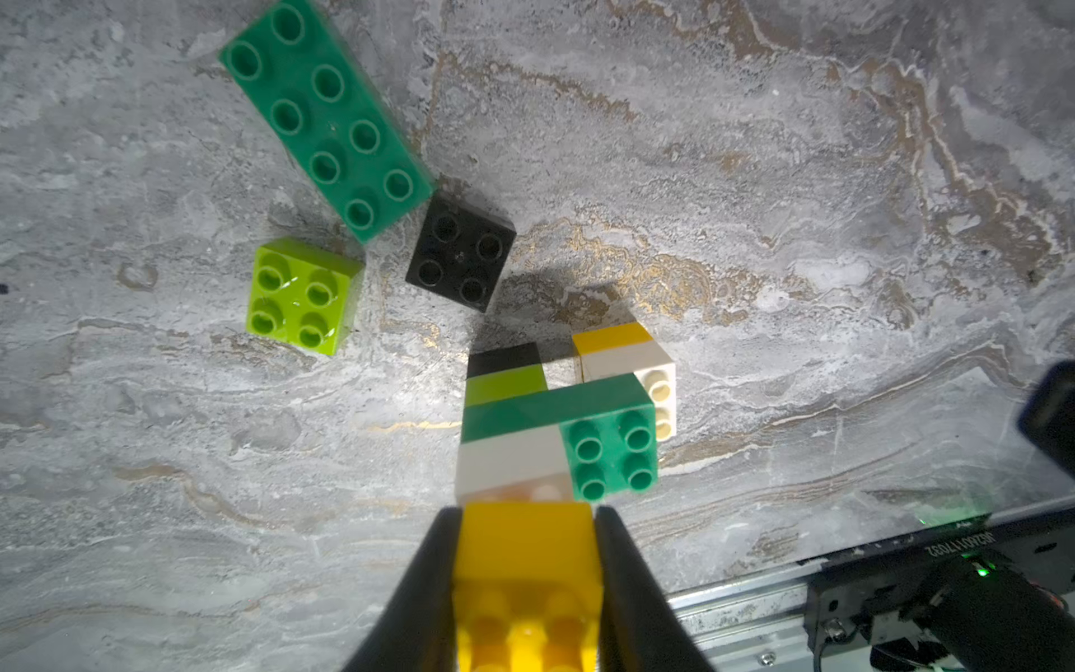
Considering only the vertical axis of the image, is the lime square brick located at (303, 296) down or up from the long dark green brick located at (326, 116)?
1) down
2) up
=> 1) down
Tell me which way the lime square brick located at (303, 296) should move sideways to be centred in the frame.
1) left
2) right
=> 2) right
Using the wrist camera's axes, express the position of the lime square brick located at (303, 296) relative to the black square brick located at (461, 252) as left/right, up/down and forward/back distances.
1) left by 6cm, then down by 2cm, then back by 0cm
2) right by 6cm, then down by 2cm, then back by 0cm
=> 1) left by 6cm, then down by 2cm, then back by 0cm
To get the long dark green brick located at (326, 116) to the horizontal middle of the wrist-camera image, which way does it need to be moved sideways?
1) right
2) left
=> 1) right
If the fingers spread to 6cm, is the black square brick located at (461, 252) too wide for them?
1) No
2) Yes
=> 1) No
